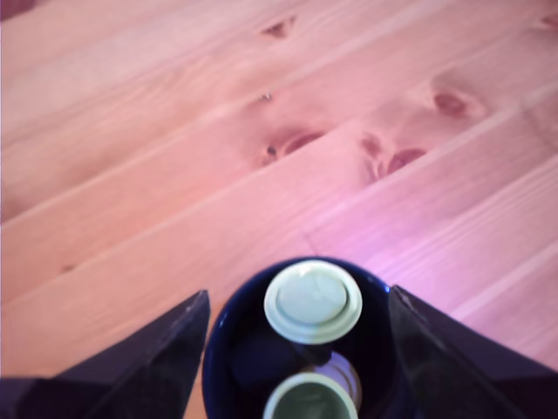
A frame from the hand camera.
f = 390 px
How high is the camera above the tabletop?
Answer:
It's 247 millimetres up.
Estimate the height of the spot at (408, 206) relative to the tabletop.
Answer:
Its height is 0 millimetres.
